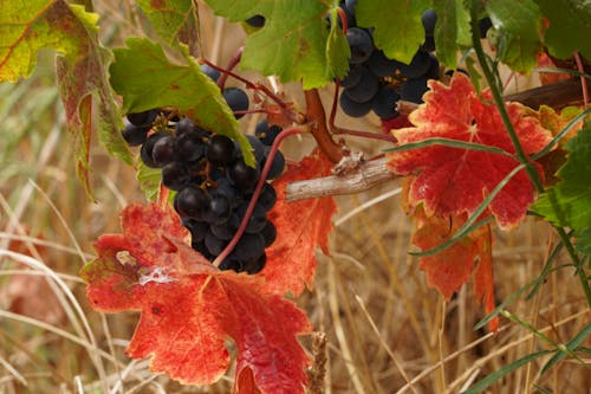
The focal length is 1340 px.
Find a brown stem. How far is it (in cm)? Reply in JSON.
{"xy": [322, 128], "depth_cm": 60.4}
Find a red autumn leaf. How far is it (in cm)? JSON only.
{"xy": [195, 307], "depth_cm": 59.3}
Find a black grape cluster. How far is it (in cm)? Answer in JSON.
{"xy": [212, 181], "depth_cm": 57.2}
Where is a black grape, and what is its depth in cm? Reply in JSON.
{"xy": [359, 45], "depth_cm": 58.1}
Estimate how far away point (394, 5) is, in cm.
55.1
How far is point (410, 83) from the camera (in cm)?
61.4
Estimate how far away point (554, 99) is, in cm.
61.2
